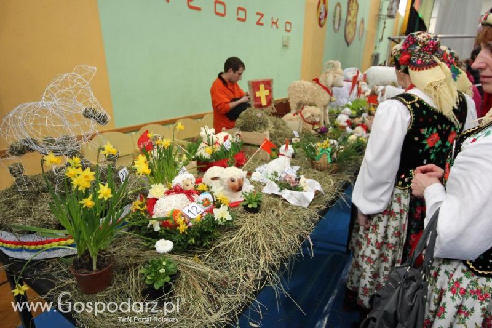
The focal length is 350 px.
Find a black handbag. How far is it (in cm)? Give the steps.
Location: (406, 288)
Edge pixels: (385, 327), (438, 208)
Span in pixels = √((438 - 385)² + (327 - 208)²) = 130 px
Physical span ≈ 47.5 cm
Distance = focal length · physical span / span in pixels = 350 · 47.5 / 130 = 127.9 cm
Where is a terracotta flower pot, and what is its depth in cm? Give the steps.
Location: (93, 280)
Edge pixels: (77, 284), (112, 276)
Span in pixels = √((112 - 77)² + (284 - 276)²) = 36 px
Physical span ≈ 12.1 cm
Distance = focal length · physical span / span in pixels = 350 · 12.1 / 36 = 117.6 cm
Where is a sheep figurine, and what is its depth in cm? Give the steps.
Location: (317, 90)
Edge pixels: (291, 112), (341, 69)
Span in pixels = √((341 - 291)² + (112 - 69)²) = 66 px
Physical span ≈ 61.5 cm
Distance = focal length · physical span / span in pixels = 350 · 61.5 / 66 = 326.1 cm
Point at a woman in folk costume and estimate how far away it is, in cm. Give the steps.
Location: (397, 160)
Edge pixels: (360, 305), (436, 39)
Span in pixels = √((436 - 360)² + (305 - 39)²) = 277 px
Physical span ≈ 139.0 cm
Distance = focal length · physical span / span in pixels = 350 · 139.0 / 277 = 175.6 cm
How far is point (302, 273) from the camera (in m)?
2.618
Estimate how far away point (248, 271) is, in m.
1.343
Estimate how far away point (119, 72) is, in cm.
292.6
